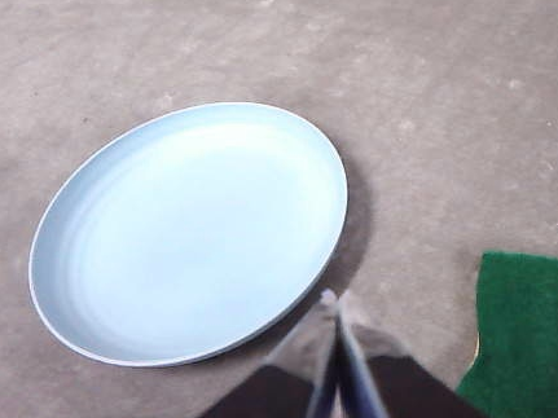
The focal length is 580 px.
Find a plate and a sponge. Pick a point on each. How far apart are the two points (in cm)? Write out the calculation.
Plate: pixel (194, 229), depth ≈ 37.9 cm
Sponge: pixel (549, 311), depth ≈ 27.3 cm
Difference in the image plane ≈ 19.4 cm
Depth difference = 37.9 − 27.3 = 10.6 cm
Total distance = √(difference in the image plane² + depth difference²) = √(19.4² + 10.6²) = 22.1 cm
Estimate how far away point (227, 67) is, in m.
0.492
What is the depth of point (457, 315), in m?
0.316
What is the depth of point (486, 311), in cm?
28.5
